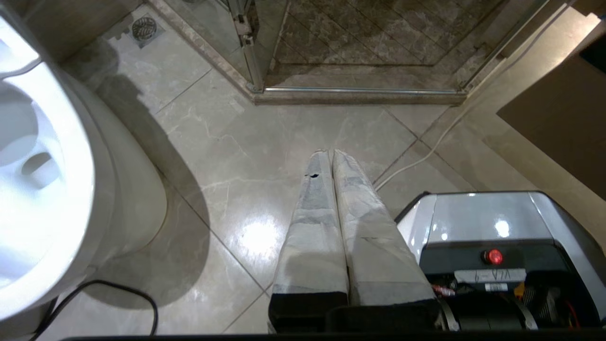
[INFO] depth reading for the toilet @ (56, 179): 66 cm.
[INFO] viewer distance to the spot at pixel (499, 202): 60 cm.
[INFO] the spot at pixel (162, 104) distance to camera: 95 cm.
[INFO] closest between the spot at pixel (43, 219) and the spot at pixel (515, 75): The spot at pixel (43, 219).
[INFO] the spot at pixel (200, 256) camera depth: 82 cm.
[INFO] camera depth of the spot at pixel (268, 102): 93 cm.
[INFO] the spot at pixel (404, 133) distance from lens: 91 cm.
